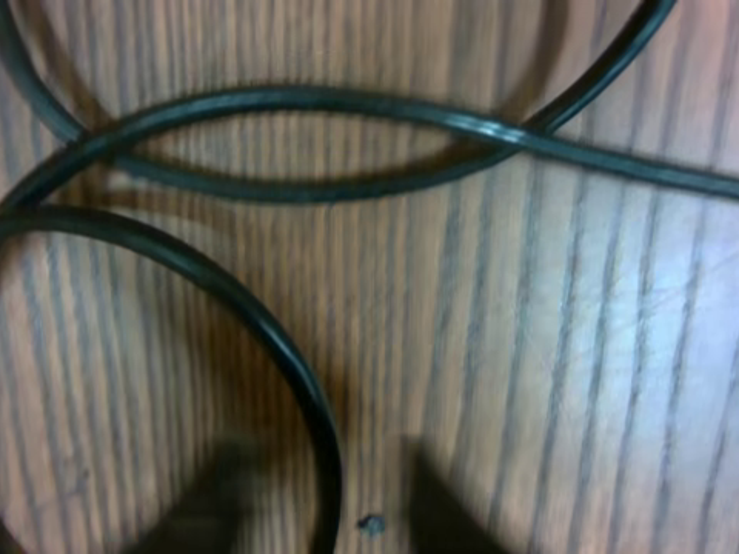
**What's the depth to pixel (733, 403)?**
117 mm

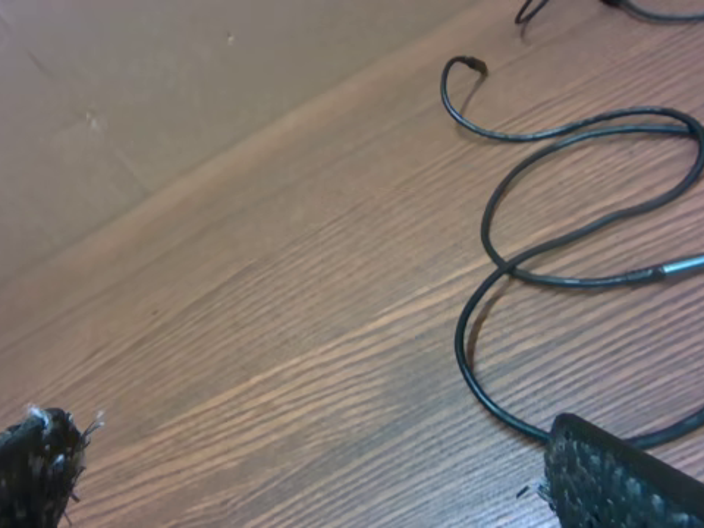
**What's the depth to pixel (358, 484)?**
240 mm

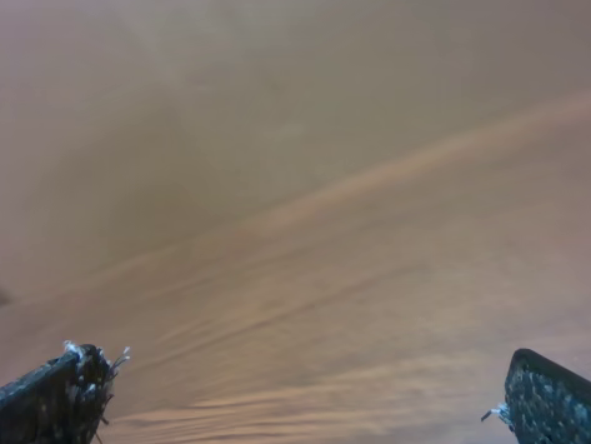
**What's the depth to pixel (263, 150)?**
665 mm

